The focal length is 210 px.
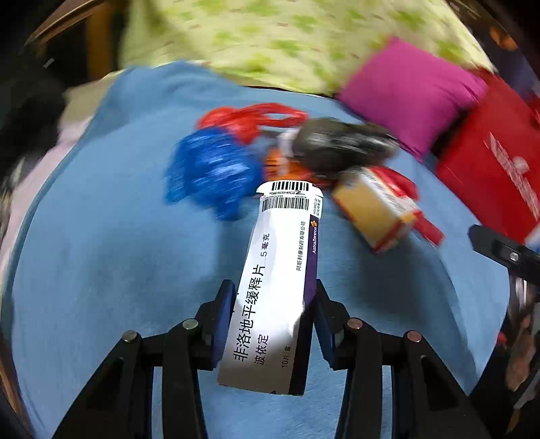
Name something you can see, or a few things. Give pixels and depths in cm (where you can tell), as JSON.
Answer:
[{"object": "yellow-and-red carton", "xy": [375, 209], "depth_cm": 17.6}, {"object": "magenta cushion", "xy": [412, 91], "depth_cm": 33.0}, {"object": "long white-and-purple medicine box", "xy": [280, 284], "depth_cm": 10.2}, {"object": "green-patterned quilt", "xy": [270, 37]}, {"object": "blue blanket", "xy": [101, 257], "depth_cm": 13.7}, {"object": "orange wrapper", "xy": [280, 167], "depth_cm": 21.1}]

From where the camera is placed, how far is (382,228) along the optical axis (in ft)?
0.567

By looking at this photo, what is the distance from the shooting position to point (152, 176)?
205mm

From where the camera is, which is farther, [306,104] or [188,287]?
[306,104]

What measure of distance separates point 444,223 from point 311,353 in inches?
11.92

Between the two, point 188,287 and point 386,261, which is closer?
point 188,287

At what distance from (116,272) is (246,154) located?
15.3 cm

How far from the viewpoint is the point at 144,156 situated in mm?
225

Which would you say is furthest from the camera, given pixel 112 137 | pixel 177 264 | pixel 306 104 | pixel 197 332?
pixel 306 104

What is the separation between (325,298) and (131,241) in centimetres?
16.0

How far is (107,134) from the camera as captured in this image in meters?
0.258

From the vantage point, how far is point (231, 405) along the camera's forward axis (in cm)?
9.7

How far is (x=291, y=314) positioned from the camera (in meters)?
0.094

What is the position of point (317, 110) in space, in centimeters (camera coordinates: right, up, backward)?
(11.6, 29.5, -42.9)

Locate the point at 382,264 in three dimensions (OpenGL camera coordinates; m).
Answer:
(0.111, -0.032, -0.179)

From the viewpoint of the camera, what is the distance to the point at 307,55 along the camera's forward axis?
1.924 ft

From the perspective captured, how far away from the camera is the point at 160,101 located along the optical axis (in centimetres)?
33.6

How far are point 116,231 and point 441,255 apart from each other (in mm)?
372
